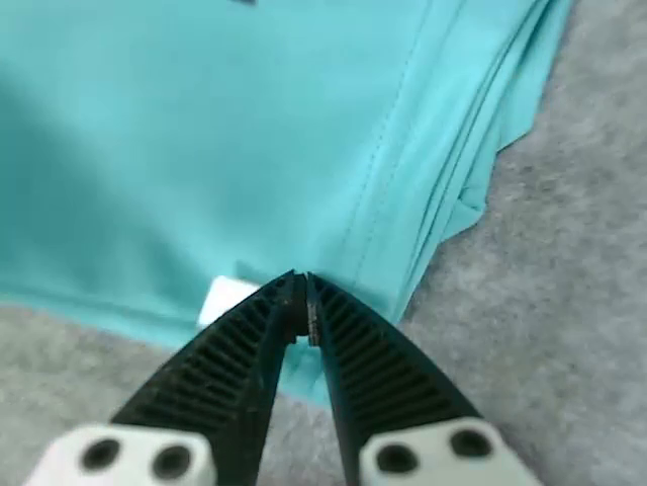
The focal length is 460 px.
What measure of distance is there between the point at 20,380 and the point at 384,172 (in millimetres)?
184

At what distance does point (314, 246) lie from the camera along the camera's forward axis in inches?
5.82

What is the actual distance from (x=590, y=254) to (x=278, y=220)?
0.100 metres

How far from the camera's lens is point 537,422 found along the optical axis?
0.610 ft

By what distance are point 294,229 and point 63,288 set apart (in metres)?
0.093

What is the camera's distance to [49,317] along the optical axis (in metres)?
0.182

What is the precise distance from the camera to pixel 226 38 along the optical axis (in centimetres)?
12.5

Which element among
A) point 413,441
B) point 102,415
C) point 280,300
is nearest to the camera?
point 413,441

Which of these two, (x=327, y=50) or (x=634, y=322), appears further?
(x=634, y=322)

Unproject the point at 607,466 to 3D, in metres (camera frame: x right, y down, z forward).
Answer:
(0.124, 0.099, 0.196)

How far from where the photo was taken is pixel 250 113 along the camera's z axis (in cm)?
13.4

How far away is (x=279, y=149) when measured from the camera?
0.137 metres

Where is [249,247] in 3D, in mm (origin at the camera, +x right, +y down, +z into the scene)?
(-23, 4, 154)

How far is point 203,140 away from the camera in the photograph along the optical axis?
139 millimetres

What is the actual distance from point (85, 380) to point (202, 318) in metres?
0.073

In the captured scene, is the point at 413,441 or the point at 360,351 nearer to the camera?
the point at 413,441

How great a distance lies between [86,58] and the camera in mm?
131

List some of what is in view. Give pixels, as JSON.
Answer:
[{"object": "white label", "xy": [227, 301]}]
